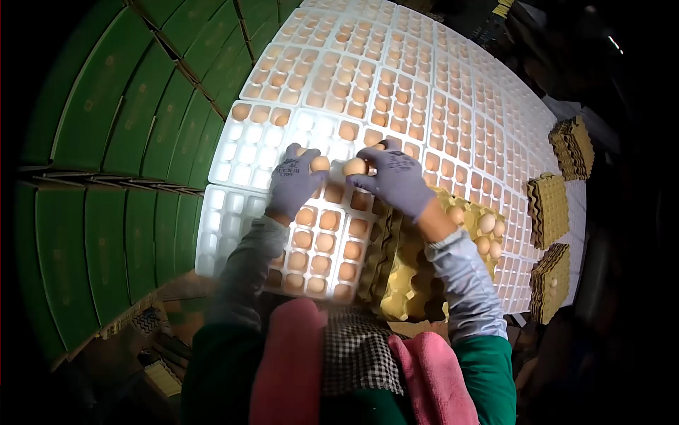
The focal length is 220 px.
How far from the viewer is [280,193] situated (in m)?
0.371

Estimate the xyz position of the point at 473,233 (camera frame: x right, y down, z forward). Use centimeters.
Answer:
(28.5, 2.6, 41.5)

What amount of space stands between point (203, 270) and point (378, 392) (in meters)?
0.529

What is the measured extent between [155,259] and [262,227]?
9.40 inches

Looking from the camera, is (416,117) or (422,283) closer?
(422,283)

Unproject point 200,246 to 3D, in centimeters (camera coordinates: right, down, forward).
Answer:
(-37.7, 6.5, 48.0)

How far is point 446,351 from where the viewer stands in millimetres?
223

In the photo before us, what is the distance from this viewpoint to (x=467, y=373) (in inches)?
7.87

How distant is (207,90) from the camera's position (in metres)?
0.335

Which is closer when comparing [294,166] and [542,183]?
[294,166]

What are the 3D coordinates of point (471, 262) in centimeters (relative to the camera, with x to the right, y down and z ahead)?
(18.1, 5.8, 26.5)

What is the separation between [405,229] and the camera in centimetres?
38.8

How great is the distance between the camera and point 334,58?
1.738ft

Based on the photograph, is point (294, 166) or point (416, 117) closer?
point (294, 166)

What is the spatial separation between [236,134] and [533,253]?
3.995 ft

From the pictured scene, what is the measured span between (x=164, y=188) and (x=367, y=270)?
49.7cm

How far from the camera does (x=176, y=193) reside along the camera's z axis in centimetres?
35.1

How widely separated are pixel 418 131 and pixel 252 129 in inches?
18.84

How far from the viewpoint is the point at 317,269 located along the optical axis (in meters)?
0.569

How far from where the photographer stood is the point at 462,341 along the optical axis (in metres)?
0.246

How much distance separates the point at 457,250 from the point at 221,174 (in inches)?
21.24
